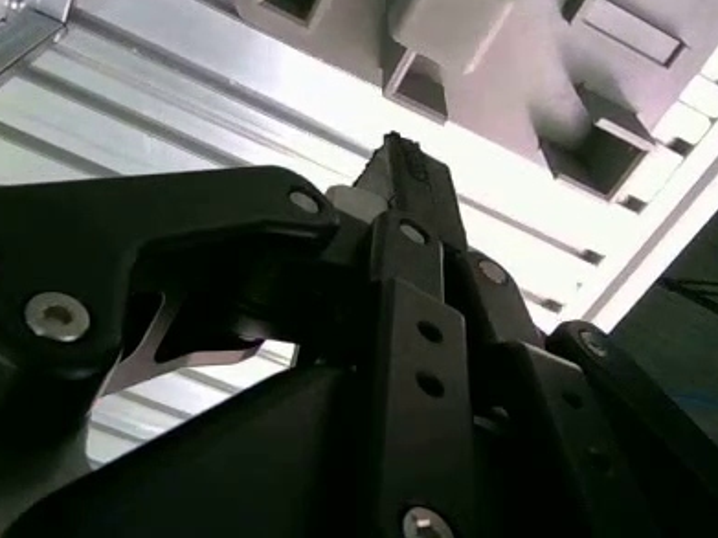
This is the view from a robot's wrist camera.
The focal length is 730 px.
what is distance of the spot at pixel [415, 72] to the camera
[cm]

35.2cm from the camera.

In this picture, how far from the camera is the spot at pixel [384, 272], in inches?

Looks like 4.3in.

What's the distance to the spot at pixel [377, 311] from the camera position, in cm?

It's roughly 9.9cm from the lens.

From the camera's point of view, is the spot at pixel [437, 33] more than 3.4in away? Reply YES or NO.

YES.

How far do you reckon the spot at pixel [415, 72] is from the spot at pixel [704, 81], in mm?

Best guess: 146mm.

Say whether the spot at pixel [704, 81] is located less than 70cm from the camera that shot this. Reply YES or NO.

YES.

